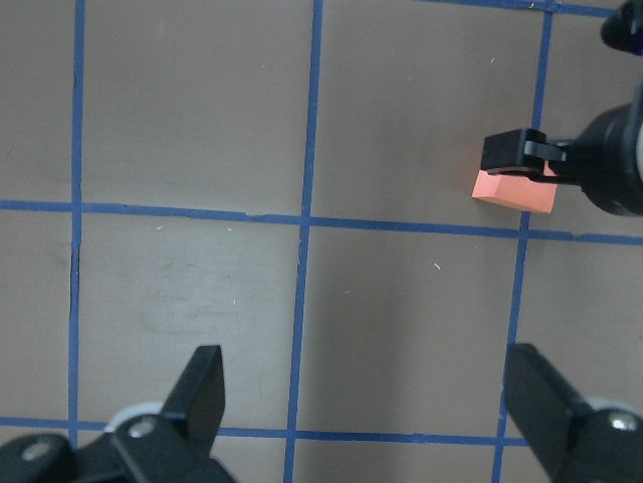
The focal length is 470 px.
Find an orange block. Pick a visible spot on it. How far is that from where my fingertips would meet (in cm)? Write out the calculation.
Where the fingertips would meet: at (363, 354), depth ≈ 15.9 cm
Orange block: at (512, 191), depth ≈ 44.7 cm
Ahead = object depth − fingertip depth = 44.7 − 15.9 = 28.8 cm
Right of the fingertips ≈ 16.3 cm
Down from the fingertips ≈ -8.4 cm
Total distance = √(ahead² + right² + down²) = √(28.8² + 16.3² + (-8.4)²) = 34.1 cm
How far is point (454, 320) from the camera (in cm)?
52.0
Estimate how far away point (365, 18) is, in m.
0.483
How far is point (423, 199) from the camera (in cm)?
50.5
